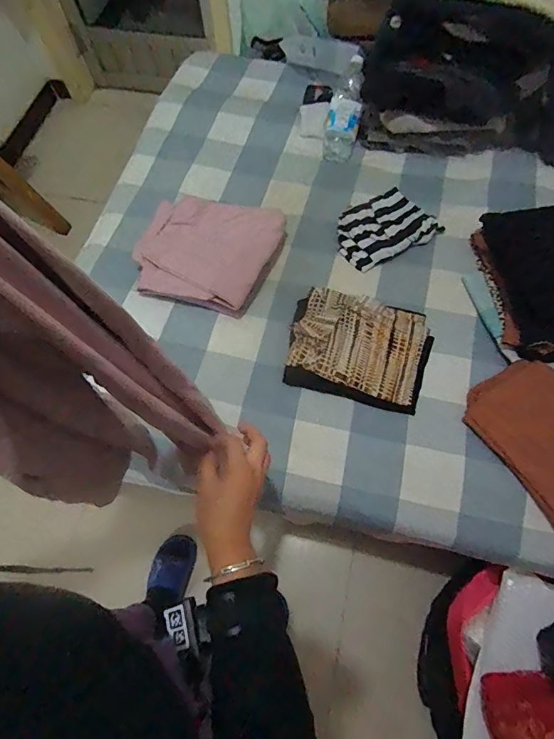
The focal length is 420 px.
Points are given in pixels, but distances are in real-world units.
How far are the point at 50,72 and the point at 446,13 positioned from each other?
1761 mm

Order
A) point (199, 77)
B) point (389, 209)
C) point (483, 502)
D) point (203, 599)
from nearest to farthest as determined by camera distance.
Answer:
point (203, 599) → point (483, 502) → point (389, 209) → point (199, 77)

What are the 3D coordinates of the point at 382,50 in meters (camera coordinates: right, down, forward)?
(0.232, -0.698, 0.918)

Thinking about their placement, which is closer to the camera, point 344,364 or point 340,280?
point 344,364

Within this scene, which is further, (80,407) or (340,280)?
(340,280)

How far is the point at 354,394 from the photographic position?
0.783 meters

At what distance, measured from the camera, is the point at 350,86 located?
1.013 m

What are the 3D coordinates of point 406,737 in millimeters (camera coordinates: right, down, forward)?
(340, 964, 1097)

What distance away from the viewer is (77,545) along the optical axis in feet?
4.059

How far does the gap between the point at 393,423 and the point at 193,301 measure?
46.1 cm

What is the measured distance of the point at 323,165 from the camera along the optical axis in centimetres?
104.9

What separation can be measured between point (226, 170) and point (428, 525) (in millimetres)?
921

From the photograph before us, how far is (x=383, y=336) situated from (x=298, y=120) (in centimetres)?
67.0

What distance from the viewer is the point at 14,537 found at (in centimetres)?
124.2

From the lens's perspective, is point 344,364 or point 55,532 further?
point 55,532

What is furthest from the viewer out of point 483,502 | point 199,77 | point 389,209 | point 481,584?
point 199,77

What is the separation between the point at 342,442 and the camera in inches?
30.04

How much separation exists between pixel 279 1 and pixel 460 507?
165.0 cm

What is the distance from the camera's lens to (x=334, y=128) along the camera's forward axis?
1033mm

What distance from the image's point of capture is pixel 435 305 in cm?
86.4

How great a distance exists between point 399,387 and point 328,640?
73.7 cm

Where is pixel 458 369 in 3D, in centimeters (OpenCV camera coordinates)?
(34.8, -0.1, 80.5)

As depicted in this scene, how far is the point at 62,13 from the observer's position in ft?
5.666
